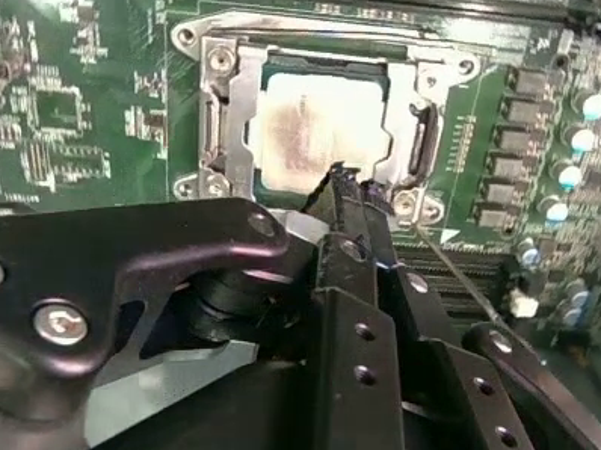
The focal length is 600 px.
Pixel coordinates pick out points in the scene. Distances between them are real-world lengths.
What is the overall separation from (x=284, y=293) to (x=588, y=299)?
0.611 ft

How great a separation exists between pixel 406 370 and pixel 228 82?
5.14 inches

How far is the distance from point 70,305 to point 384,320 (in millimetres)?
48

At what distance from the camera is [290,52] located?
0.641 feet

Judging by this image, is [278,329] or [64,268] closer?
[64,268]

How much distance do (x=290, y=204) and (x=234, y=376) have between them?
0.14m

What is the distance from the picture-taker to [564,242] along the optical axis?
0.24m

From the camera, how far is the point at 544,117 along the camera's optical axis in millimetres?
210

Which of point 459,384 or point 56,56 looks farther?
point 56,56

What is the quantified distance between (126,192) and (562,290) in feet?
0.59

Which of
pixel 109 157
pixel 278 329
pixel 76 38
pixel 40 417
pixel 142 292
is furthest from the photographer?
pixel 109 157

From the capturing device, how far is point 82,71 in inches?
8.06

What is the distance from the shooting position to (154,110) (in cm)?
21.1

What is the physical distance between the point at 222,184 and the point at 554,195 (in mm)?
124

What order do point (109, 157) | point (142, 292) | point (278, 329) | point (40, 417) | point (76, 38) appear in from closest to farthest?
point (40, 417) < point (142, 292) < point (278, 329) < point (76, 38) < point (109, 157)

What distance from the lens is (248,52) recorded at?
195mm

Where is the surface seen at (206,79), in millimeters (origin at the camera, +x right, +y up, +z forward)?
(-31, 48, 201)

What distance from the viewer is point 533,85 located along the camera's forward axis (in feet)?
0.65

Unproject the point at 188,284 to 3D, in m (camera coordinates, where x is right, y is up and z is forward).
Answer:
(-0.020, -0.011, 0.108)

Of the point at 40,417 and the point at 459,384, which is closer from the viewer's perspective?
the point at 40,417

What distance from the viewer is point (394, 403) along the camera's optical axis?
0.258 feet

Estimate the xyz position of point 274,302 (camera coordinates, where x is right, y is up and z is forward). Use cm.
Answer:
(-0.5, -1.5, 11.3)

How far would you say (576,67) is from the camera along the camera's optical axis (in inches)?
7.96
